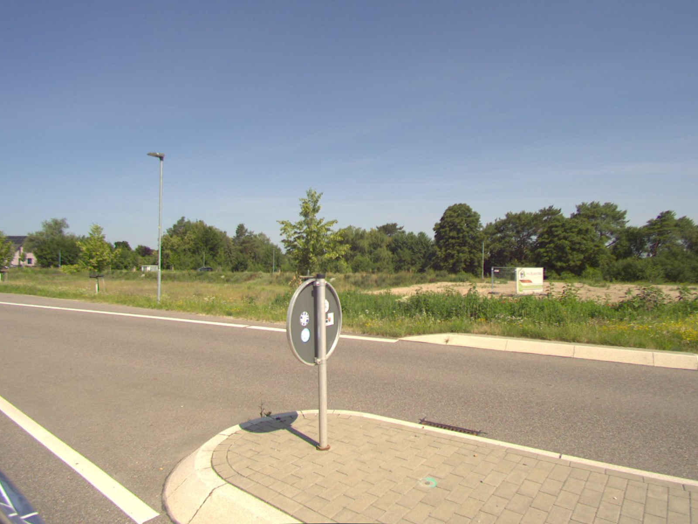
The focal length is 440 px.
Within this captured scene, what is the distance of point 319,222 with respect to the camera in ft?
41.4

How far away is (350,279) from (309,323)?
173 feet

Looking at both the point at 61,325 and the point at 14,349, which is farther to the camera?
the point at 61,325

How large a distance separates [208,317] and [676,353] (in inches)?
403

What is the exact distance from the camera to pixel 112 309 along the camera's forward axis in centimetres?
1433

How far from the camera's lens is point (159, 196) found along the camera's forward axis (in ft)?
49.1

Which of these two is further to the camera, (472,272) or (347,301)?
(472,272)

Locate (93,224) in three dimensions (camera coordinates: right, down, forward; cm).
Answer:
(-1395, -199, 2338)

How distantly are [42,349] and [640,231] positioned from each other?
7687 cm

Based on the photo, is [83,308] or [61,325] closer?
[61,325]

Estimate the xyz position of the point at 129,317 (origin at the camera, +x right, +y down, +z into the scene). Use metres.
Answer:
(-5.96, 1.48, 11.71)

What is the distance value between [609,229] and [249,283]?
6072 centimetres

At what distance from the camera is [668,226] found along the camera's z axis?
212 ft

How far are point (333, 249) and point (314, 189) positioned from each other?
1.93 m

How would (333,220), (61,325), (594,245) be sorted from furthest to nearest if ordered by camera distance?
(594,245)
(333,220)
(61,325)

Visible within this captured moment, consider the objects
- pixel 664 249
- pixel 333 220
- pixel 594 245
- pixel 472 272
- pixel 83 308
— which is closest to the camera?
pixel 333 220

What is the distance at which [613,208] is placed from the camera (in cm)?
7820

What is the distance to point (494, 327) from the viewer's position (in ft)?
27.3

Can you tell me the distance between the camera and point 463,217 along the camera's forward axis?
249 feet

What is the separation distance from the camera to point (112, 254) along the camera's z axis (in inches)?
913

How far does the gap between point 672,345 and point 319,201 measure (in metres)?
9.39

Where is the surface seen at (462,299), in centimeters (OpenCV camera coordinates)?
(524, 171, 2028)

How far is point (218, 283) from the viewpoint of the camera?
74174mm
